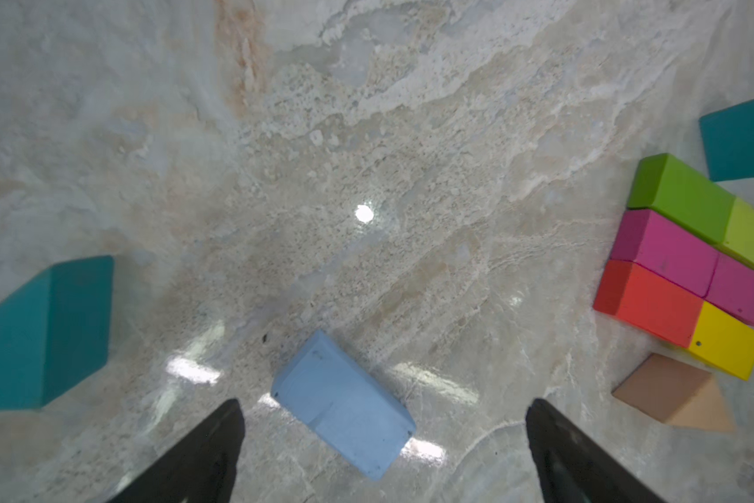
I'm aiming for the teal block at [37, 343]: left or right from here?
Easy: left.
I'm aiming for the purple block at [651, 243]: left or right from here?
Easy: right.
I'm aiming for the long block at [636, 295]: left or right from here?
Easy: right.
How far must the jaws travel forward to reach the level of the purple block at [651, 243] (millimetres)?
82 mm.
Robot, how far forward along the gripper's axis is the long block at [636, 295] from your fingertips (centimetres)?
7.0 cm from the fingertips.
